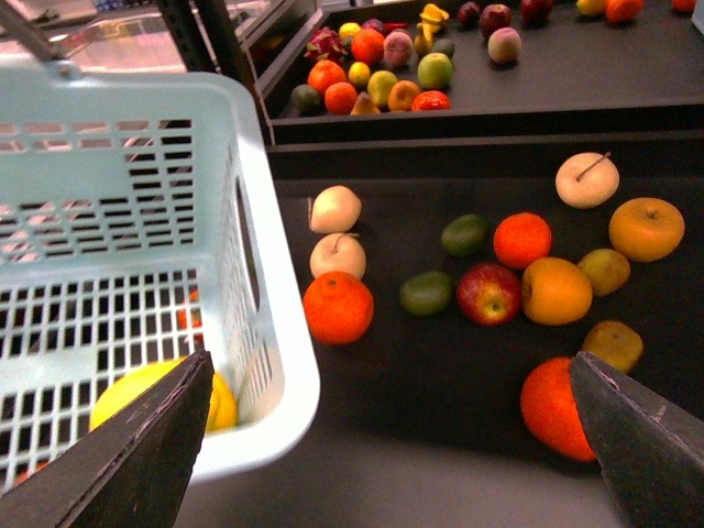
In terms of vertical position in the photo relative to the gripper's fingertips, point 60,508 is further down.
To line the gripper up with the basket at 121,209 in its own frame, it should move 8.2 in to the left and 2.9 in down.
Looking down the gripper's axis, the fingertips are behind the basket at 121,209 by 10.8 in.
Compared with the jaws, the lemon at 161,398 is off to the left.
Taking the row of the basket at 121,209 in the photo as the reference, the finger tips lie below it.
